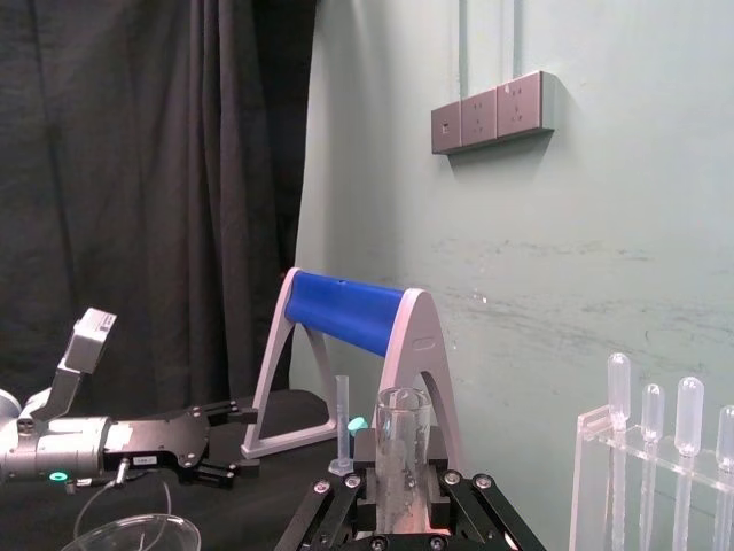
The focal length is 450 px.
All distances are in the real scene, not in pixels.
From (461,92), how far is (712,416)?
2.215 ft

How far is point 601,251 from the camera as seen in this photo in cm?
66.5

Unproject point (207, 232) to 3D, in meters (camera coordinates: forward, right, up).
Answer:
(1.096, -0.400, 0.122)

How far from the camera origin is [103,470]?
0.434 meters

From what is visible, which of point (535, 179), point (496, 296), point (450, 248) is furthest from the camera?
point (450, 248)

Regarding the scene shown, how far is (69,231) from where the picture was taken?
1136 mm

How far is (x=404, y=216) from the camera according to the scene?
1.063 m

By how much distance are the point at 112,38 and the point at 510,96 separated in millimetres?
1006

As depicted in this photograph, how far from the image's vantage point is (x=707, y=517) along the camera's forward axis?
22.03 inches

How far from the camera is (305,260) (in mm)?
1547

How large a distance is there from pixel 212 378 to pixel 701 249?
3.313 feet

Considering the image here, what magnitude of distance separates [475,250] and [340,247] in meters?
0.545

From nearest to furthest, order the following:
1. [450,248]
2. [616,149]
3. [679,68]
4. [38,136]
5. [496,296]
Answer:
[679,68] → [616,149] → [496,296] → [450,248] → [38,136]

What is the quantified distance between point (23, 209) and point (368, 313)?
1.067 m

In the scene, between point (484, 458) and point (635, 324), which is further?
point (484, 458)

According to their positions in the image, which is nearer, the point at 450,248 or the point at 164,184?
the point at 450,248

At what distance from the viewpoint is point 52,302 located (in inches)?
44.86

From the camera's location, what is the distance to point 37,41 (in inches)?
42.36

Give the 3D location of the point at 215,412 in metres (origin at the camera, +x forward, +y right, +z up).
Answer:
(0.506, -0.176, -0.146)

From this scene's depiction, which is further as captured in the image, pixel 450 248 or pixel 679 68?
pixel 450 248

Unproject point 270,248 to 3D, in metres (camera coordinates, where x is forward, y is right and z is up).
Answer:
(1.052, -0.236, 0.080)

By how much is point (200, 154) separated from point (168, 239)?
0.783 ft

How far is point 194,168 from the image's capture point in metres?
1.094
